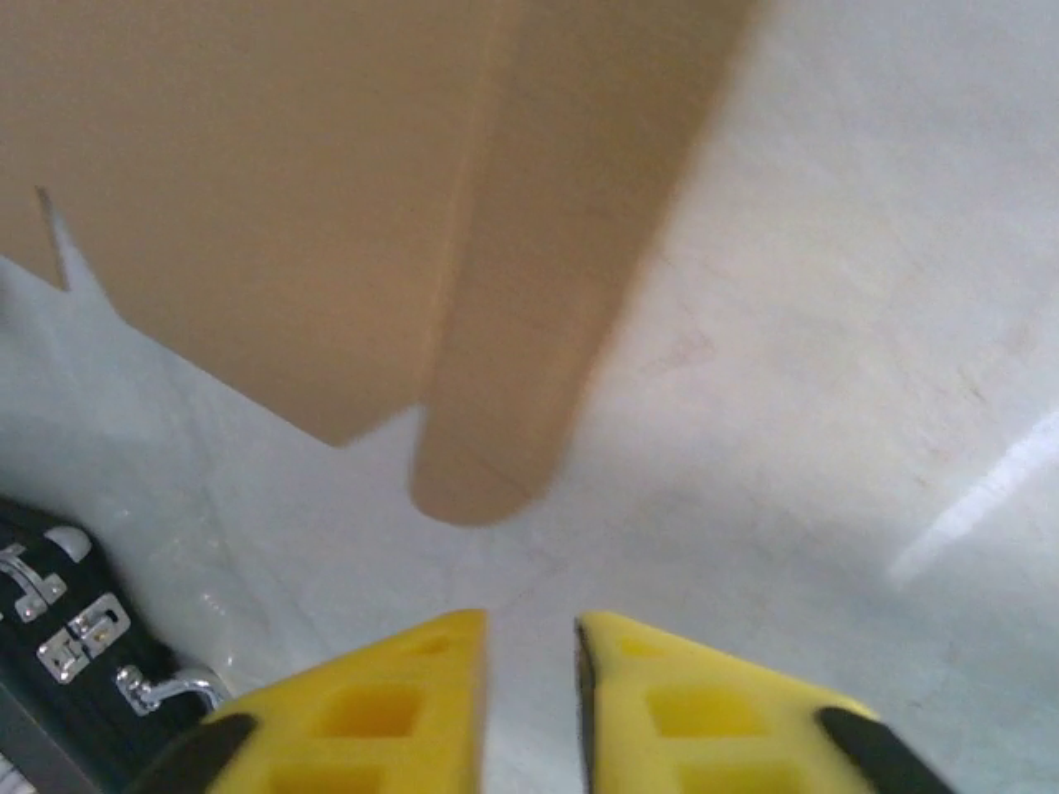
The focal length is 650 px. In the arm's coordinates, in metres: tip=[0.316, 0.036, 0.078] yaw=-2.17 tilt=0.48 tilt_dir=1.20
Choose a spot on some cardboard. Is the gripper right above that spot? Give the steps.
Cardboard: at (292, 186)
Going straight down, the gripper lands at: (664, 416)
Error right in the image ≈ -0.094 m
Error up in the image ≈ 0.041 m
Image right, in the arm's axes = (cos(yaw), sin(yaw)) = (cos(-2.17), sin(-2.17)) = (-0.564, -0.826)
Image up, in the arm's axes = (-sin(yaw), cos(yaw)) = (0.826, -0.564)
Move = error right × image right + error up × image up = -0.094 × (-0.564, -0.826) + 0.041 × (0.826, -0.564) = (0.087, 0.055) m
New position = tip + move = (0.316, 0.036) + (0.087, 0.055) = (0.403, 0.091) m
Distance to move = √(0.087² + 0.055²) = 0.103 m
Lined up (within 0.02 m)? 0.103 ≥ 0.02, so no
